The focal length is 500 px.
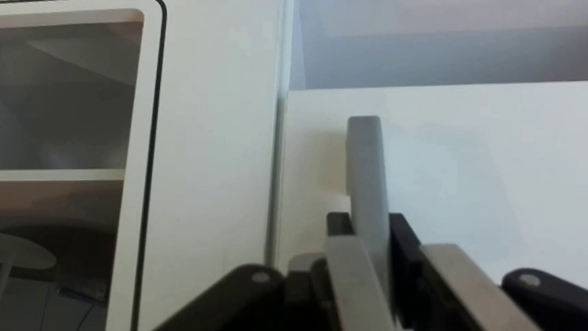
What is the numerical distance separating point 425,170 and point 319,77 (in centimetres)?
18.0

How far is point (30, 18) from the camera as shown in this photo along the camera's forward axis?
0.867 feet

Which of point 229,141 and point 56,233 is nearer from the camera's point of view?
point 229,141

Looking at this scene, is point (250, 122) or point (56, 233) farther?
point (56, 233)

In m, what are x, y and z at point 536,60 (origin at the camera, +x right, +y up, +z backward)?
(0.161, 0.070, -0.341)

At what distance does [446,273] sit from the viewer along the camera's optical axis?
5.06 inches

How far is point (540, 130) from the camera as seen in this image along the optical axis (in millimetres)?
202

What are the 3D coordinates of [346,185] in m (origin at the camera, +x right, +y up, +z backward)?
(0.020, -0.008, -0.189)

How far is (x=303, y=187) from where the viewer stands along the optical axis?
197 millimetres

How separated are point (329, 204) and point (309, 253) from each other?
0.070 feet

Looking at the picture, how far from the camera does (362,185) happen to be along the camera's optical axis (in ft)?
0.547

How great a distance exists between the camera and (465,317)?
110 millimetres

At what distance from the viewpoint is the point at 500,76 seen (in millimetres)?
354

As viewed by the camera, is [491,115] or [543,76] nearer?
[491,115]

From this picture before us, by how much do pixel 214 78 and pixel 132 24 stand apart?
7.2 centimetres

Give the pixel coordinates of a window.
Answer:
[79, 102]

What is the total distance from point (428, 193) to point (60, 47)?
0.715 feet

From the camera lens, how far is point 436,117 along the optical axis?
20.9cm
